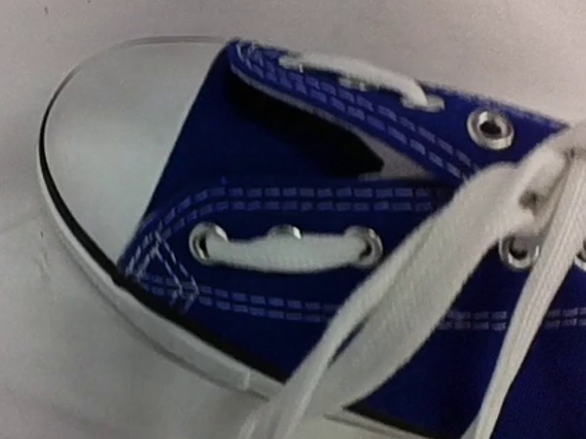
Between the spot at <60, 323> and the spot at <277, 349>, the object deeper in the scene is the spot at <60, 323>.
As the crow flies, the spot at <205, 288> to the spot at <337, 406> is 41 mm.
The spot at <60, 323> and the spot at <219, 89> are 95 mm apart.
